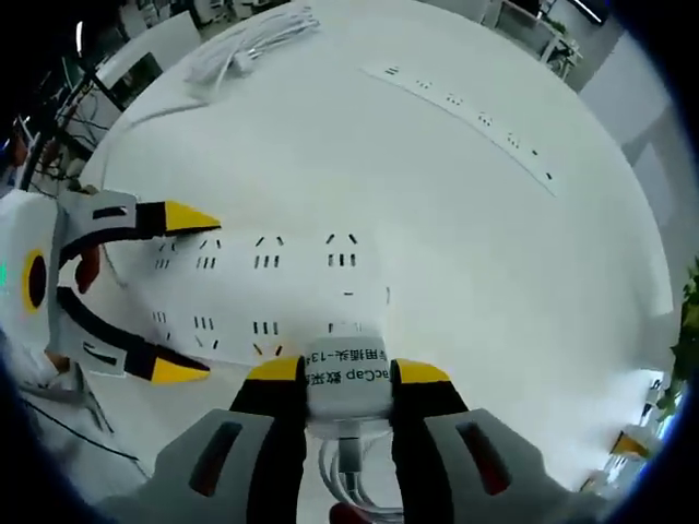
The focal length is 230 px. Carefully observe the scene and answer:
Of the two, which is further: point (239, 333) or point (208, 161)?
point (208, 161)

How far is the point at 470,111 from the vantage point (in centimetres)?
19.9

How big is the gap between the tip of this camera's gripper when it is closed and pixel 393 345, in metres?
0.032

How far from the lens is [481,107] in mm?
202

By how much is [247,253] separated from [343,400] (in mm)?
101

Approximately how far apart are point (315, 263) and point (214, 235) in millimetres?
76

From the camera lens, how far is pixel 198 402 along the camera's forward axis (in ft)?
0.457

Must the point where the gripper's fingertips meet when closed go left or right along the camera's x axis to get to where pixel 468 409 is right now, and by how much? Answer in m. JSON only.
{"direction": "right", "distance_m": 0.029}

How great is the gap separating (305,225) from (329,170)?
0.167 feet

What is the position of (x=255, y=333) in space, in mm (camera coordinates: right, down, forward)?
(-55, 42, 123)

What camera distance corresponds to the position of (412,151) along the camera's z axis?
0.603ft

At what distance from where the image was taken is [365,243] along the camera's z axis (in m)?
0.136

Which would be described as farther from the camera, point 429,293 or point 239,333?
point 429,293

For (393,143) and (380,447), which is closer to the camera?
(380,447)

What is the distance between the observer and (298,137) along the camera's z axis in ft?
0.612

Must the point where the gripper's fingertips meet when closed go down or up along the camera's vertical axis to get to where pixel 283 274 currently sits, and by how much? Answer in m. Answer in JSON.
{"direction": "up", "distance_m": 0.048}

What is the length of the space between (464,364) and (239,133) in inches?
11.48

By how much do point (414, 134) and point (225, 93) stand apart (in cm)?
24.2

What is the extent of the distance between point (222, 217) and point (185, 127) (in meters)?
0.164

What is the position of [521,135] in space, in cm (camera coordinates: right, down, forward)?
(21.6, -15.7, 19.6)

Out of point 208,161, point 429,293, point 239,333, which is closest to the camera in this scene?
point 239,333

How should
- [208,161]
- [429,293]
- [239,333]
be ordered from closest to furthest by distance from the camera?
[239,333], [429,293], [208,161]

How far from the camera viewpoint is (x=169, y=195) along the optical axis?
176 mm

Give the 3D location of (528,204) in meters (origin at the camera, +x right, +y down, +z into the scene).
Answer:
(0.181, -0.057, 0.177)

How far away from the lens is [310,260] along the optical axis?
13.1 cm

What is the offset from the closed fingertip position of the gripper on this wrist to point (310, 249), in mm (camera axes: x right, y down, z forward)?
(-34, -62, 7)

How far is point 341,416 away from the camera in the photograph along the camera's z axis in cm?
7.3
